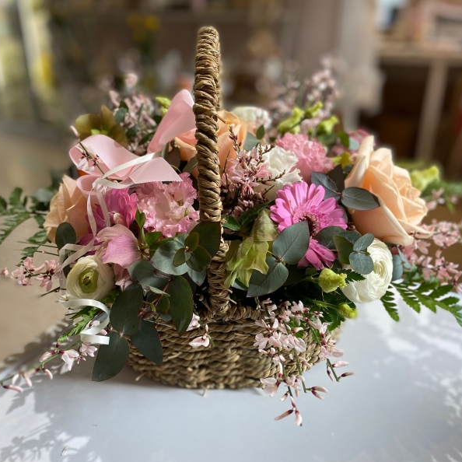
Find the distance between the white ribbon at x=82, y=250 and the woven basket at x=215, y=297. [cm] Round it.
12cm
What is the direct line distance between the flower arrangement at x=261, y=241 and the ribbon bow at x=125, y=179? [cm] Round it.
13cm
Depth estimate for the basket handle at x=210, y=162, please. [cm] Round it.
45cm
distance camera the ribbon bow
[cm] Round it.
51cm
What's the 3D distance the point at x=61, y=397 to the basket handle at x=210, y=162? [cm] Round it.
27cm
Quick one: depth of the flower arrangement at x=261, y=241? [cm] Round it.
48cm
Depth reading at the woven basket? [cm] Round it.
48cm
